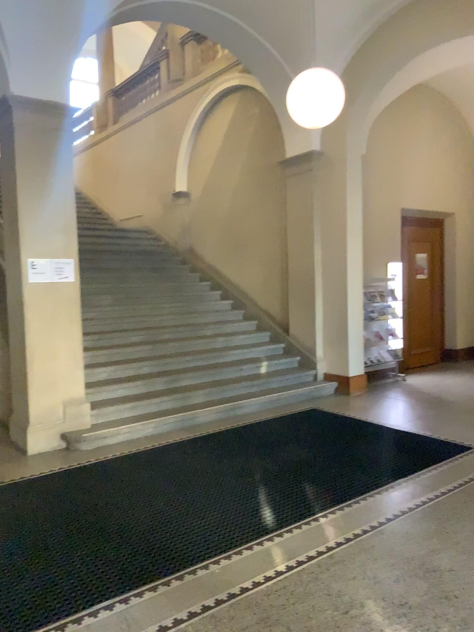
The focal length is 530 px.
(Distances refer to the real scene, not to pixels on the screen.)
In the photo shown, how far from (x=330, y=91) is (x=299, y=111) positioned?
317 millimetres

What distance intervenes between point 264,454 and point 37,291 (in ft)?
8.53

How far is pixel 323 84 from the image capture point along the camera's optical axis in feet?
14.9

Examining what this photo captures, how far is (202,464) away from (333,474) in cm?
110

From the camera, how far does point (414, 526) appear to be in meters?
3.27

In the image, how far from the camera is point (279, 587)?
105 inches

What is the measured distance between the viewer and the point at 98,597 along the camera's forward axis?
260 cm

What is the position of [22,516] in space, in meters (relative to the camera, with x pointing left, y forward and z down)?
(1.44, 3.54, 1.39)

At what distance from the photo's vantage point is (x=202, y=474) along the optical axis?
424 cm

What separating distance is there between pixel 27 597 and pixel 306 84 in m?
4.24

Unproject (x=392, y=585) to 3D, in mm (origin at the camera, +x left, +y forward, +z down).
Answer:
(-793, 2660, 1398)

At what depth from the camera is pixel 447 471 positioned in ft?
13.5

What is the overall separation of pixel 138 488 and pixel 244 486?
2.63 ft

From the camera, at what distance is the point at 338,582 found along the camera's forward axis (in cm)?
270

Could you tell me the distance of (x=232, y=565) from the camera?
2887 millimetres

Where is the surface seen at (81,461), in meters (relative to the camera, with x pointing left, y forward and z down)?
(1.36, 4.61, 1.34)

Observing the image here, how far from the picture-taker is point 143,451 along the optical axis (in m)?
4.87
